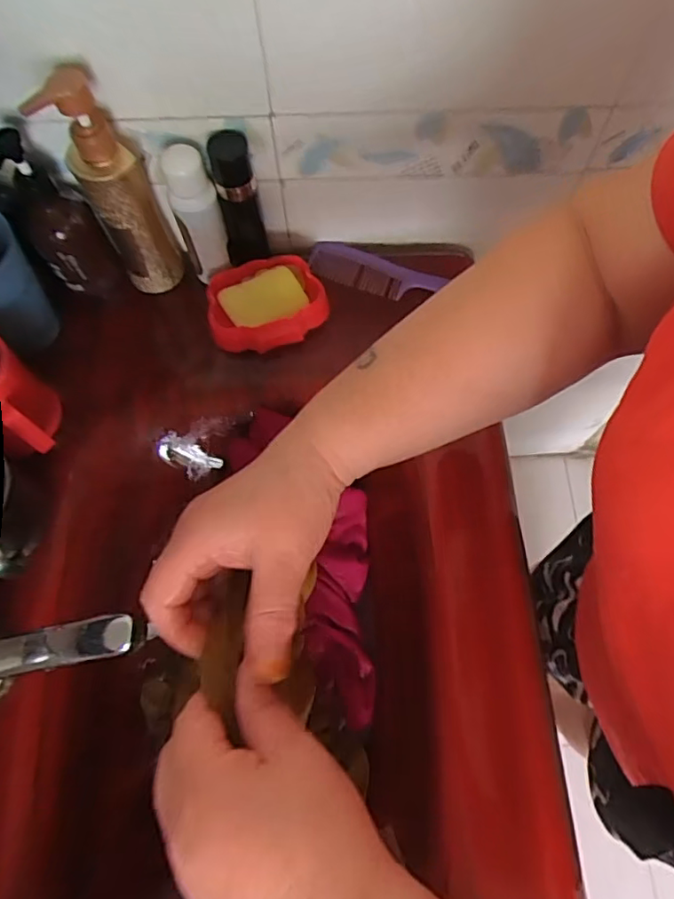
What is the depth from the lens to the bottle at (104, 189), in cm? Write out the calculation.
Edges: (46, 77), (180, 282)
Real size across the line of sight ≈ 21.8 cm
Size in the image = √((180 - 46)² + (282 - 77)²) = 245 px
Focal length ≈ 570 px
Depth = focal length × real size / size in the image = 570 × 21.8 / 245 = 50.7 cm
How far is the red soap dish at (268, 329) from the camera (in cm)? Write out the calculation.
Edges: (207, 303), (329, 303)
Real size across the line of sight ≈ 12.4 cm
Size in the image = 329 - 207 = 122 px
Depth = focal length × real size / size in the image = 570 × 12.4 / 122 = 57.9 cm
